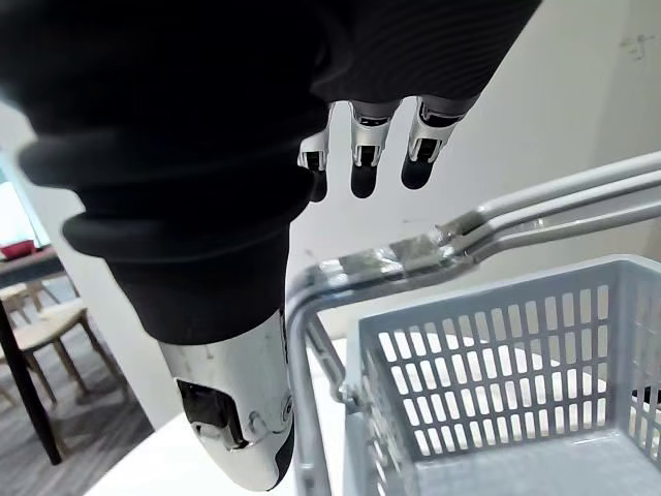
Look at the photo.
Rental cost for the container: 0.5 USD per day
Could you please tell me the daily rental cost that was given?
0.5 USD per day
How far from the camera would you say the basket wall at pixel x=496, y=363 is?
~312 mm
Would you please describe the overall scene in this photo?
A robotic hand with black ribbed covering and silver and black fingertips is seen close up, beside a grey plastic basket with raised handles. The basket rests on a white surface near a pale wall. On the left, part of a dark table and some light wooden seating stand on a grey floor.
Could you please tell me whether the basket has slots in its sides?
Yes, it does.
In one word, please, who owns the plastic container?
Unknown
